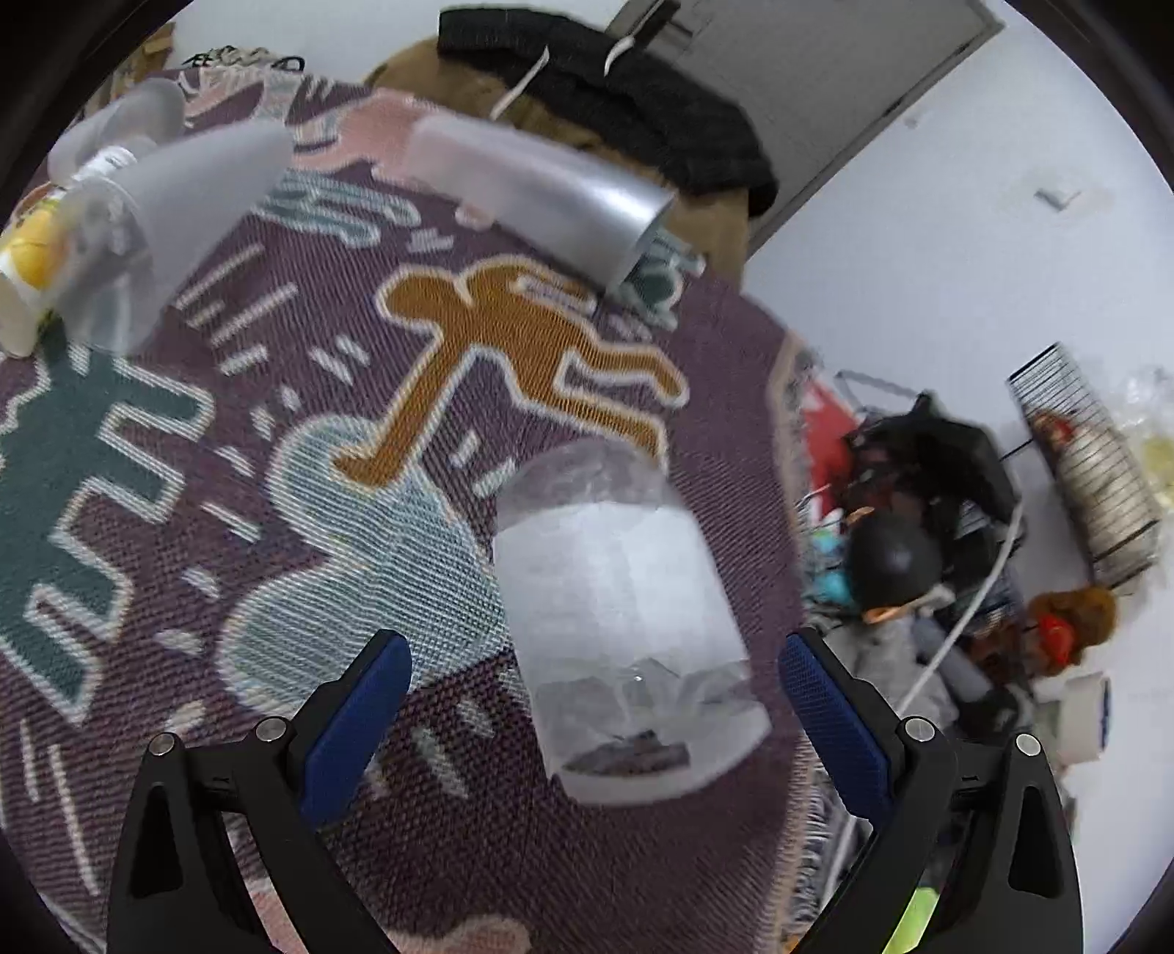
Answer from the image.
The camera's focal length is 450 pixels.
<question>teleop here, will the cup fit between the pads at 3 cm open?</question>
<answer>no</answer>
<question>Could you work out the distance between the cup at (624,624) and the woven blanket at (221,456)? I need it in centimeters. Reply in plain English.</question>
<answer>A string stretched from the cup to the woven blanket would measure 15.3 cm.</answer>
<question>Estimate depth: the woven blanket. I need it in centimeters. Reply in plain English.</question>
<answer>Judging by eye, the woven blanket is 12.4 cm from the camera.</answer>
